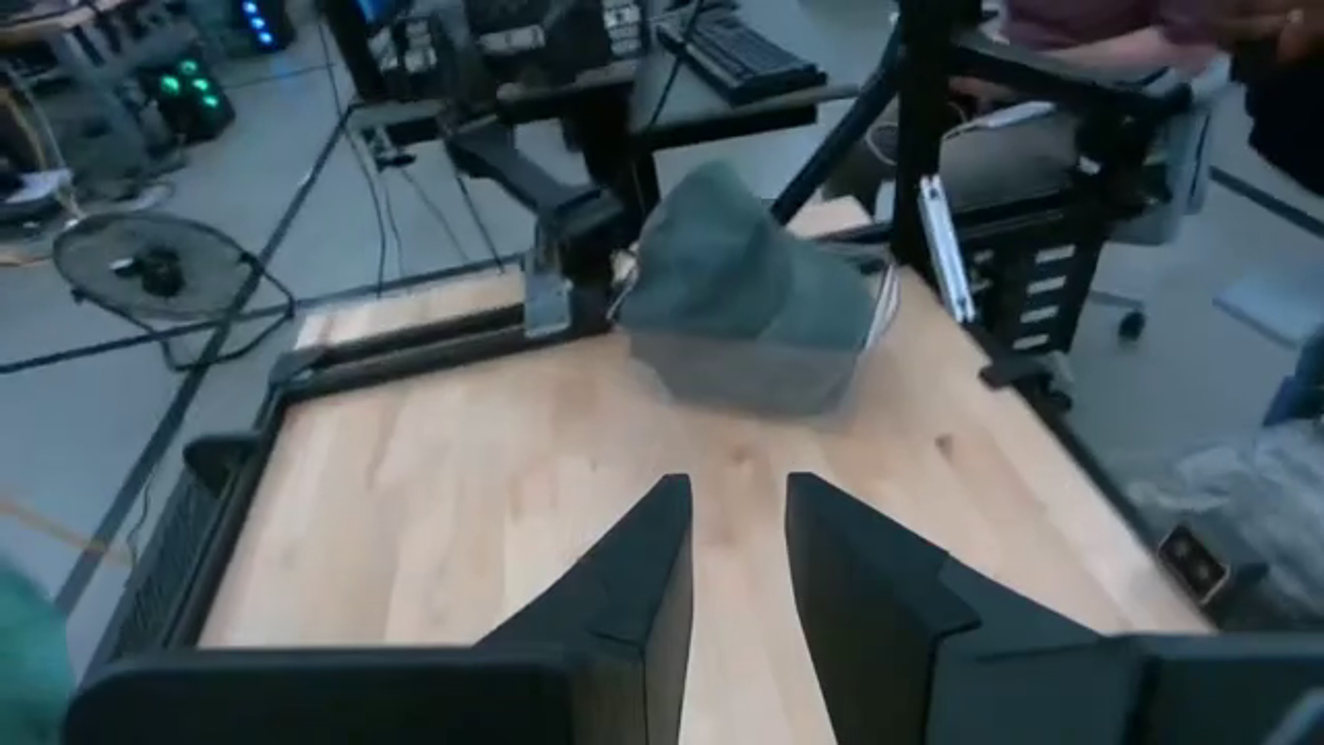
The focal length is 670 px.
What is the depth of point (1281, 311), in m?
0.720
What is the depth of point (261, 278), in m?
2.726
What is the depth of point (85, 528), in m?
1.909
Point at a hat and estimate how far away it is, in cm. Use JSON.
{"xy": [747, 307], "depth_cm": 55.7}
